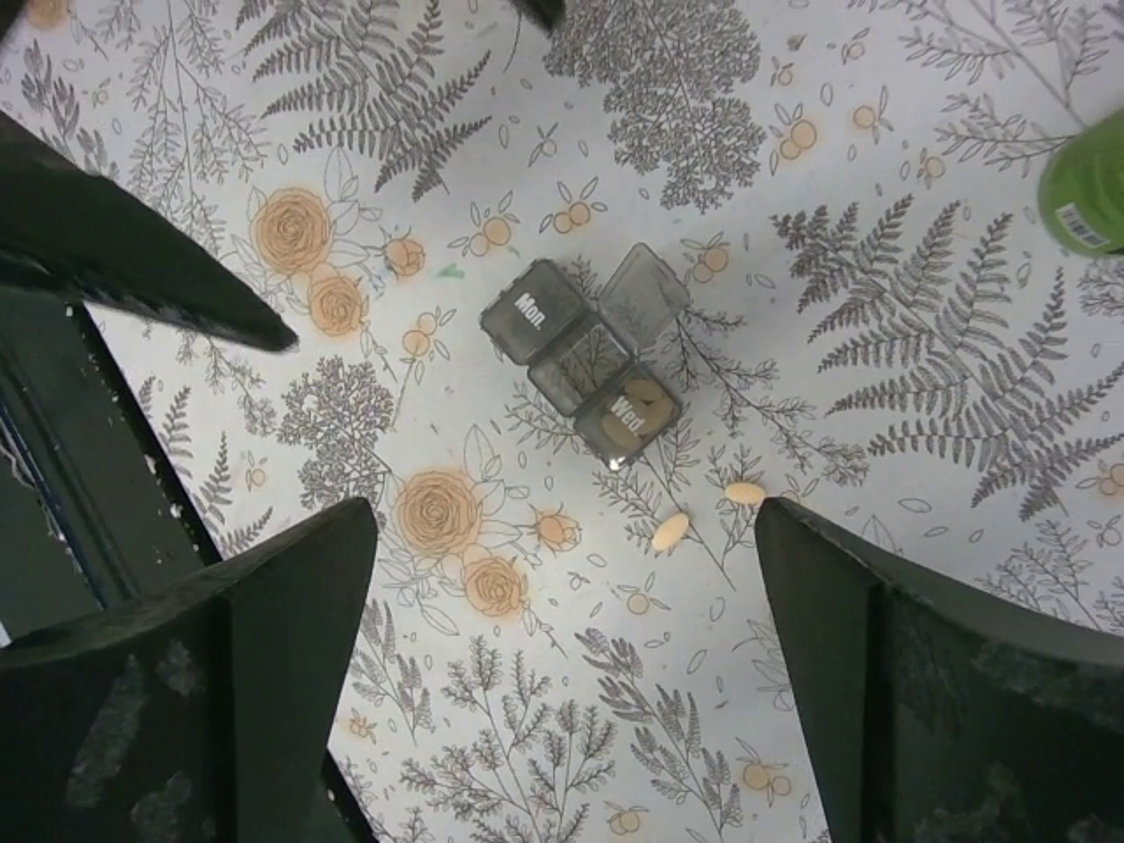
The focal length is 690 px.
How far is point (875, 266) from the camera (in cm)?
27.5
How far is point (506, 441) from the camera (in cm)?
30.5
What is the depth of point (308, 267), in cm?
31.7
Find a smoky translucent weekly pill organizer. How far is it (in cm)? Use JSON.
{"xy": [580, 350], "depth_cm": 27.5}
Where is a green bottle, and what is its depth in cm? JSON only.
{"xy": [1082, 180], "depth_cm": 23.4}
